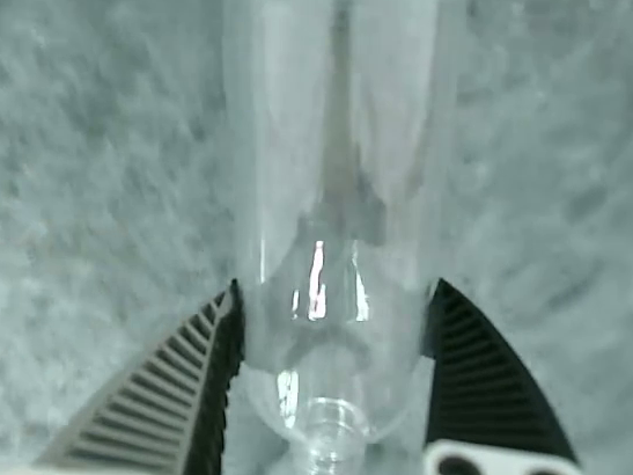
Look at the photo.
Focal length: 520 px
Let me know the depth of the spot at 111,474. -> Approximately 8.3 centimetres.
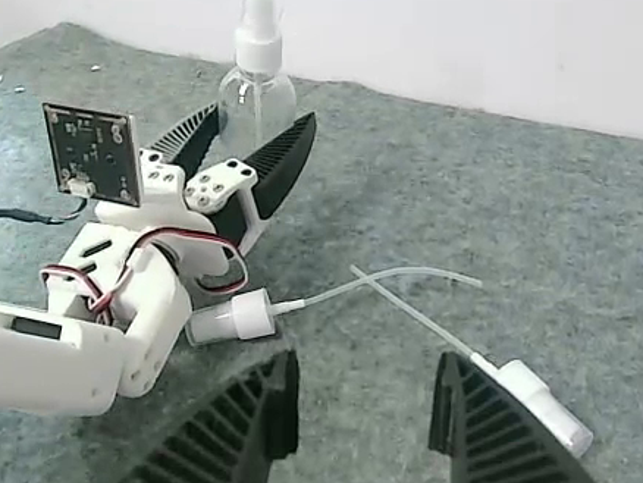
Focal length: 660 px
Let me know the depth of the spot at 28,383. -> Approximately 23.9 centimetres.
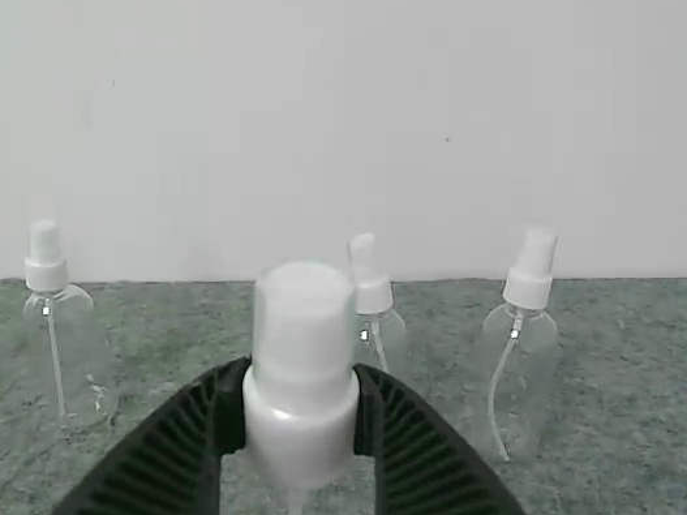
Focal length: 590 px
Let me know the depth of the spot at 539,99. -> Approximately 41.4 centimetres.
